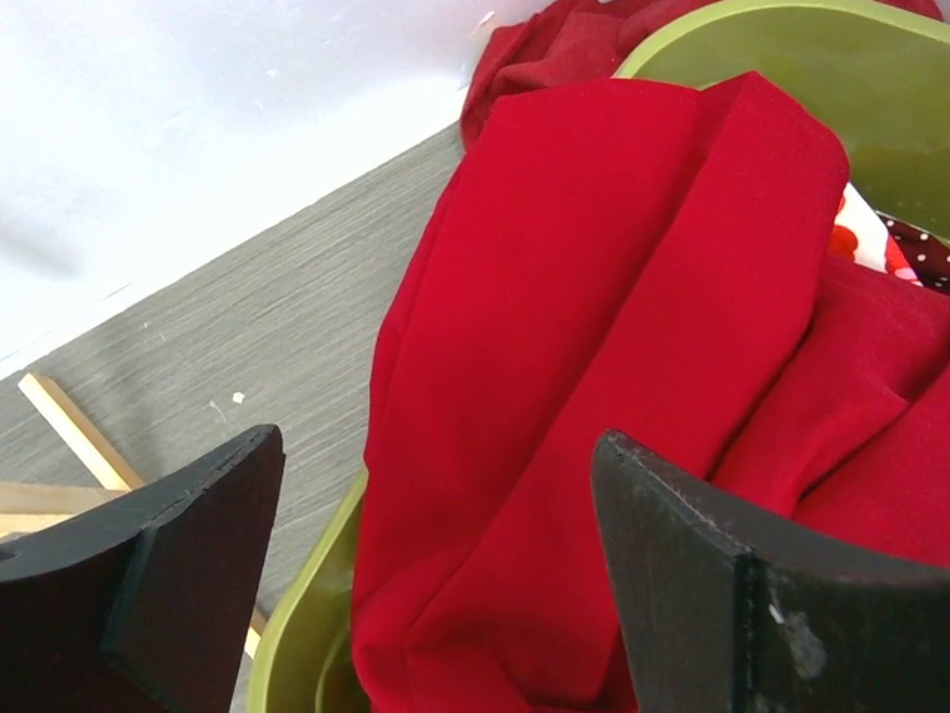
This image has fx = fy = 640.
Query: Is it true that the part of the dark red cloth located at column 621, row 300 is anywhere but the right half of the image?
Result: no
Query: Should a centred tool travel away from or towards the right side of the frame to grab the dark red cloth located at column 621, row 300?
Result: towards
